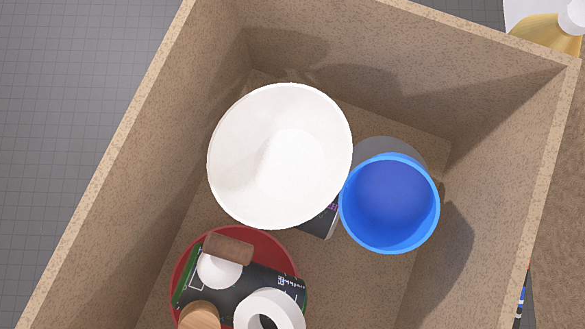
Of the ball at <218, 271> and the mug at <389, 203>, the one nearer the lens is the ball.
The camera is separated from the cylinder at <228, 248> by 12 inches.
Of the surface at <484, 253> and the bowl at <279, 155>, the lower depth value goes to the surface at <484, 253>.
Of the surface at <344, 232> and the surface at <115, 287>, the one sitting further away is the surface at <344, 232>.
The range from the camera to the surface at <453, 252> is 14 inches.
